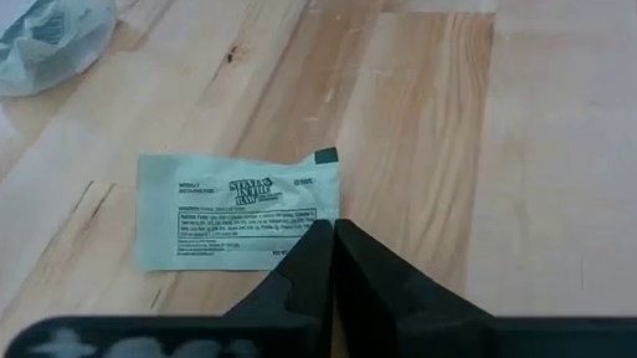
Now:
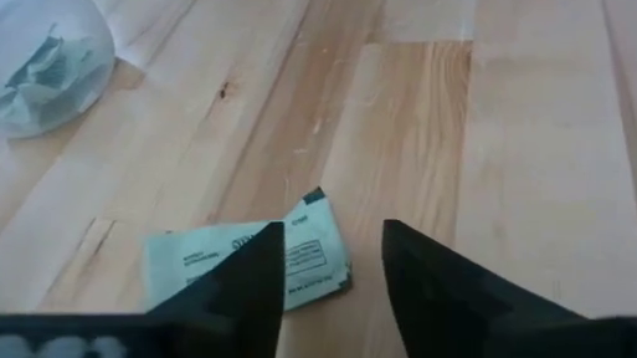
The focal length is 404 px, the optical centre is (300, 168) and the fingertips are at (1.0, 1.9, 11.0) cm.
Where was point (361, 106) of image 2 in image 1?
[376, 75]
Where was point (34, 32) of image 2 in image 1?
out of view
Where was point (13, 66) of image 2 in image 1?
[8, 20]
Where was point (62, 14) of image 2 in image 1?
out of view
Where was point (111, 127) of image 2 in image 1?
[110, 89]
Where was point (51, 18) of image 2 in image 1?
out of view
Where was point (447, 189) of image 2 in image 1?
[466, 163]
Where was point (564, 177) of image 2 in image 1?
[589, 156]
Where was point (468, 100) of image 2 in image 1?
[490, 73]
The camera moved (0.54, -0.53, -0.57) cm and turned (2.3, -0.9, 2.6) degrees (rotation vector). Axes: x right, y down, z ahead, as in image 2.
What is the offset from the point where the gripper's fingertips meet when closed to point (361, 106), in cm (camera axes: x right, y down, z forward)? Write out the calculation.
Same point in image 1: (376, 75)
Lens distortion: small
Without the rotation = (376, 75) rotated by (-2.3, 0.9, -2.6) degrees = (378, 88)
Parallax in y = 88 - 106 = -18 px
Pixels from centre = 88 - 168 = -80 px
Depth = (focal length * move down - pixels from centre * move ahead) / parallax = (404 * (-0.53) - (-80) * (-0.57)) / (-18) = (-214.12 - 45.6) / (-18) = -259.72 / (-18) = 14.4 cm
Right of the camera = (x - centre x) * depth / focal length = (361 - 300) * 14.4 / 404 = 2.2 cm
Down from the camera = (y - centre y) * depth / focal length = (106 - 168) * 14.4 / 404 = -2.2 cm
From the fingertips = (right, down, depth) - fingertips = (2.2, -2.2, 14.4) - (1.0, 1.9, 11.0) = (1.2, -4.1, 3.4) cm
Would closing now pinch that exact spot? no
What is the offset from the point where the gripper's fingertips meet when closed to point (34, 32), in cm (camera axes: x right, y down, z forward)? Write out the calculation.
Same point in image 1: out of view, so can't triangulate
Depth by eye ~ 16.7 cm
Right of the camera ~ -11.2 cm
Down from the camera ~ -5.7 cm
From the fingertips = (right, down, depth) - fingertips = (-11.2, -5.7, 16.7) - (1.0, 1.9, 11.0) = (-12.2, -7.6, 5.7) cm
Would closing now pinch that exact spot? no
